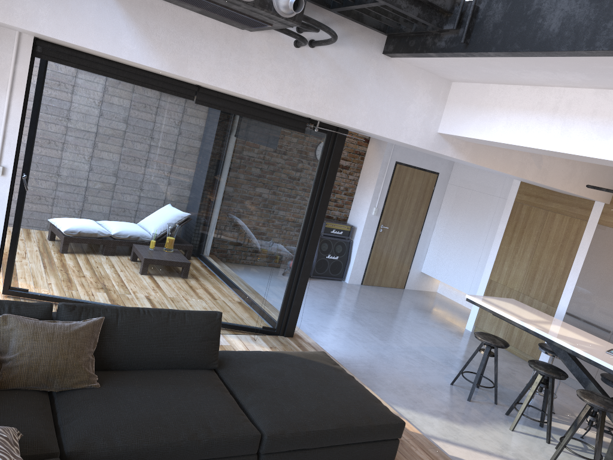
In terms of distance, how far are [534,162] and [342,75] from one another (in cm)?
256

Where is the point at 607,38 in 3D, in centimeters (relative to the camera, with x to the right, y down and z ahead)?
(152, -101, 268)

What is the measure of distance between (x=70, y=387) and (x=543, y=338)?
4.14 meters

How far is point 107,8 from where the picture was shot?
316 centimetres

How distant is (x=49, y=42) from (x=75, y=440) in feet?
8.23

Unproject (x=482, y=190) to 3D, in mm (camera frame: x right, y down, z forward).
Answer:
(2871, -781, 8643)

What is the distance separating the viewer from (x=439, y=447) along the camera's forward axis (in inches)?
166

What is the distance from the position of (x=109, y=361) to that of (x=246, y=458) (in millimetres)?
921

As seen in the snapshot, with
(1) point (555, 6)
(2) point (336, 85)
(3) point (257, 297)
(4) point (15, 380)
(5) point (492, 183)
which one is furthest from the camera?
(5) point (492, 183)

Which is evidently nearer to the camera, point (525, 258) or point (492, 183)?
point (525, 258)

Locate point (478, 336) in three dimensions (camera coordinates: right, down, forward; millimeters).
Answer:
(1729, 985, 5332)

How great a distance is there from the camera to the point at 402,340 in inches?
260

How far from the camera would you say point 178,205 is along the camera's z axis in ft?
15.3

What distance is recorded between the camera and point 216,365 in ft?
10.8

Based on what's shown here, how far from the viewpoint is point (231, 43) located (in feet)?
11.8

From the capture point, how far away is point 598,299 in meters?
6.34

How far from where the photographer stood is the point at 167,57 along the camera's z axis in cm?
340

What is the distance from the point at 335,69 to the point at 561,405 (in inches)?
174

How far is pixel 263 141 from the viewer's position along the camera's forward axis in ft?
15.4

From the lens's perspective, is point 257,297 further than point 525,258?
No

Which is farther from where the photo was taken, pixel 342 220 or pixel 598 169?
pixel 342 220

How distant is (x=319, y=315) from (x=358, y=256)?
7.34 feet

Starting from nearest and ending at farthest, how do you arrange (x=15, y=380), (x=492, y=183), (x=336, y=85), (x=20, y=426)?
(x=20, y=426)
(x=15, y=380)
(x=336, y=85)
(x=492, y=183)
